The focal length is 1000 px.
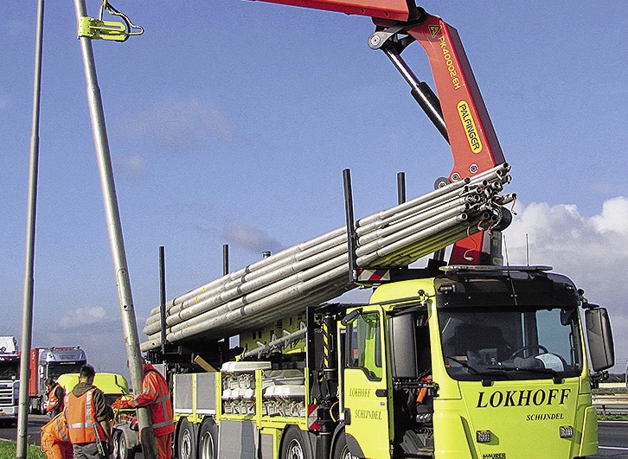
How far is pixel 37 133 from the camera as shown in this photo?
831 inches

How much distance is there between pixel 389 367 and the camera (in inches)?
432

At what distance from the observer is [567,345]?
35.8 feet

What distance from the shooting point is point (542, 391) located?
1050cm

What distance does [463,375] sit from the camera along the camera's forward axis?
1036cm

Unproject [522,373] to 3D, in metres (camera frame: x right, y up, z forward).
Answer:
(2.20, -1.53, 10.53)

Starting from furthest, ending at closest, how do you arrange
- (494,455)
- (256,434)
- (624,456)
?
(624,456), (256,434), (494,455)

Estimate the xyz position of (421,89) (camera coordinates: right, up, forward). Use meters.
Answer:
(1.43, 1.86, 13.27)

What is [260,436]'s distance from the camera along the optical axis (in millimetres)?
14153

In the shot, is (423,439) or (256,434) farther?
(256,434)

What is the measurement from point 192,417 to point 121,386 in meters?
7.71

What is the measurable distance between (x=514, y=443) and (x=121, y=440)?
1067cm

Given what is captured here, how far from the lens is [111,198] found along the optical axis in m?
12.7

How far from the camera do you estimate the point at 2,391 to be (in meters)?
37.7

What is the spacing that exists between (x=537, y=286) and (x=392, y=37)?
4.29 m

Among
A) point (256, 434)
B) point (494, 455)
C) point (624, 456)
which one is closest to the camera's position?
point (494, 455)

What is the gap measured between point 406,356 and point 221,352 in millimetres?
7082

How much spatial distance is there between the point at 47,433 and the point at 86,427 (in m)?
0.88

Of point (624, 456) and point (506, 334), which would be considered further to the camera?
point (624, 456)

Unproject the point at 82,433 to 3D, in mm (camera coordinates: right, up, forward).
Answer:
(-2748, -2427, 12020)

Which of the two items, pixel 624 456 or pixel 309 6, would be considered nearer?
pixel 309 6

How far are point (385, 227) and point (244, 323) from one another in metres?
4.02

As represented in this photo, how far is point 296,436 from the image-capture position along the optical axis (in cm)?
1306
